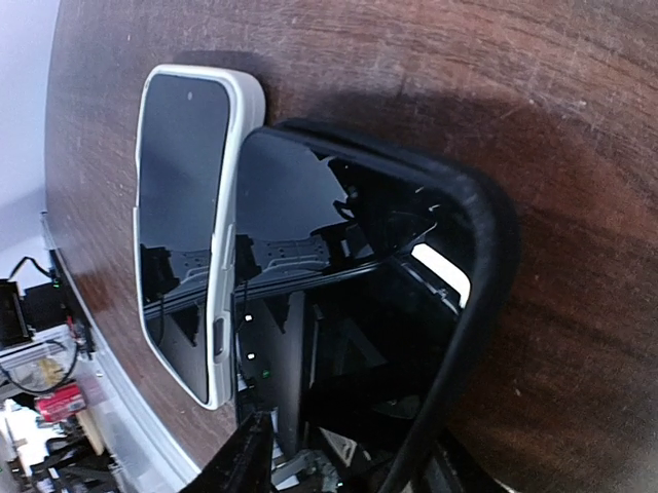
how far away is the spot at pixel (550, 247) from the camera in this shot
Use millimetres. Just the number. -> 65
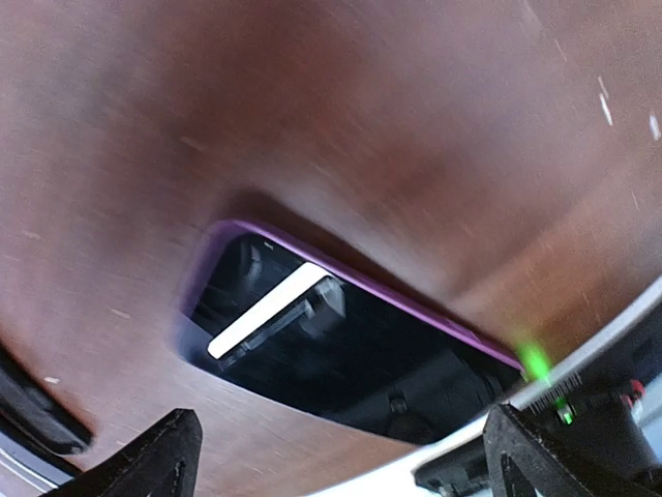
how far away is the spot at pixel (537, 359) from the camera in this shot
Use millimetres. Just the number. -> 146
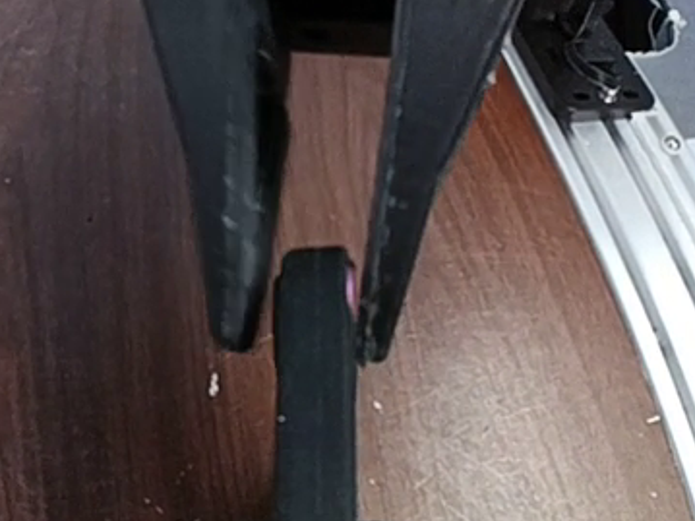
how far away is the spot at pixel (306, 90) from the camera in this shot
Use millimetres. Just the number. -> 338
